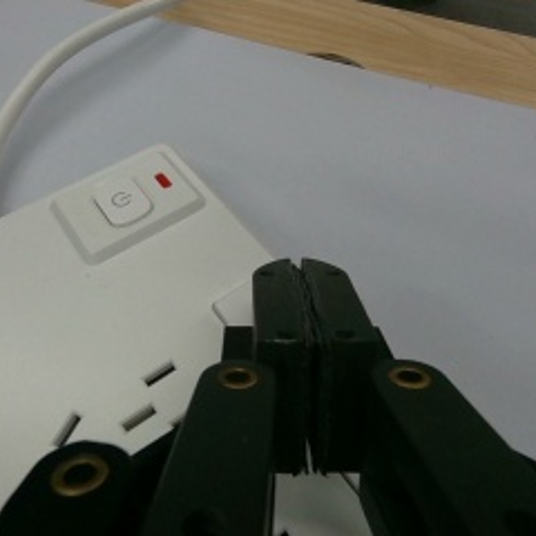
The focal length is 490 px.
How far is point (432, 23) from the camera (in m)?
0.28
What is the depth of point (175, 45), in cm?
22.9
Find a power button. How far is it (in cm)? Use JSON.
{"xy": [121, 199], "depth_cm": 13.9}
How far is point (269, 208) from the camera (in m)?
0.17
